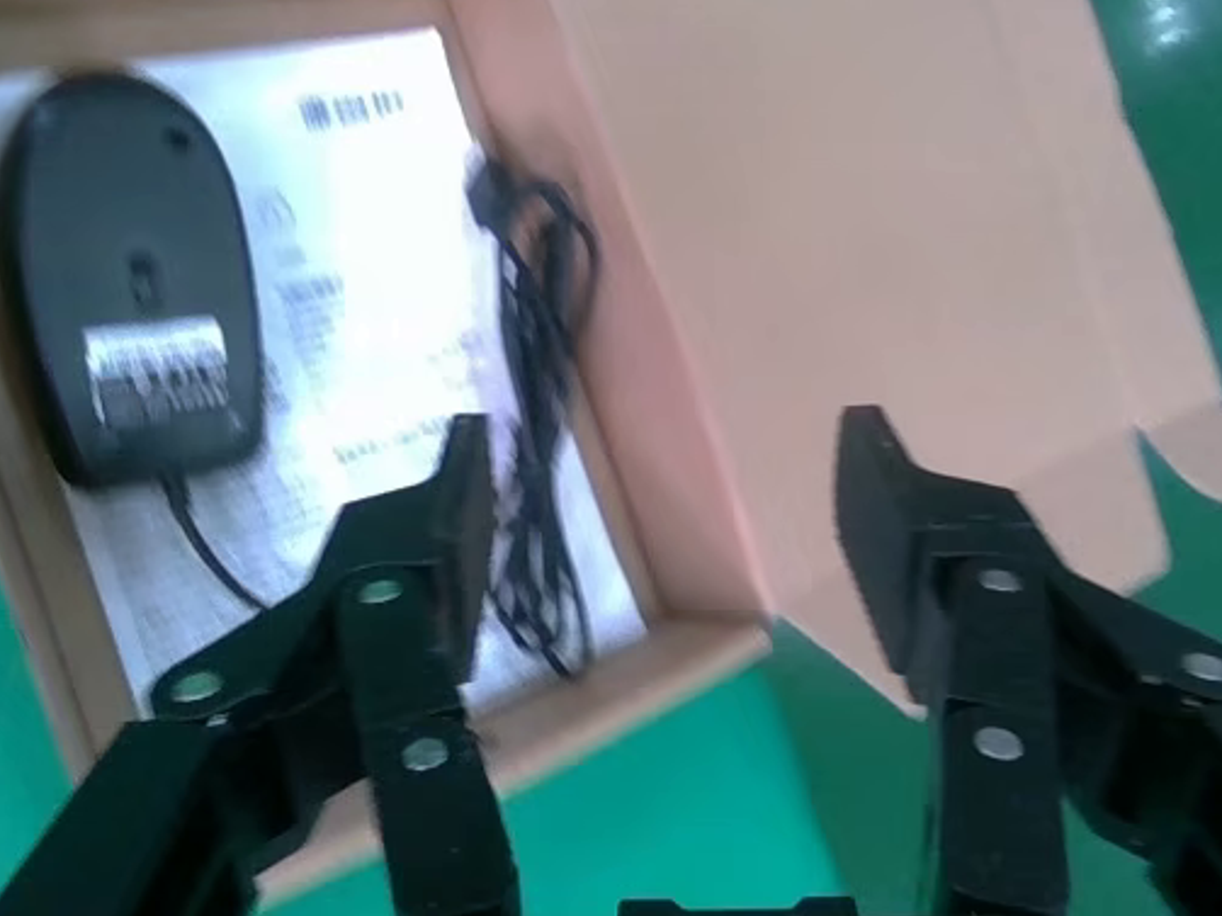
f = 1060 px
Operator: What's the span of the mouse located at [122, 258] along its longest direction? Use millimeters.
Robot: It's 104 mm long.
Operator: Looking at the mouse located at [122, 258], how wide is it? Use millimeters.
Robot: 58 mm
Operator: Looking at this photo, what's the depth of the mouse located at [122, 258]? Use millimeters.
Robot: Depth: 263 mm.
